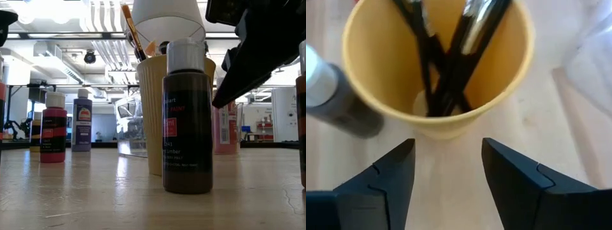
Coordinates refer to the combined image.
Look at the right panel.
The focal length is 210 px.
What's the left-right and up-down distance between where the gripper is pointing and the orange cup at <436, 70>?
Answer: Left: 0.9 centimetres; up: 3.5 centimetres
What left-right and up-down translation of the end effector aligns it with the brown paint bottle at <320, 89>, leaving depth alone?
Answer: Left: 6.7 centimetres; up: 3.0 centimetres
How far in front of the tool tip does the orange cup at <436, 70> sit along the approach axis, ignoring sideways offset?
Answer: ~3.7 centimetres
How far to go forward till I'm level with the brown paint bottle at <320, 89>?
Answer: ~0.5 centimetres
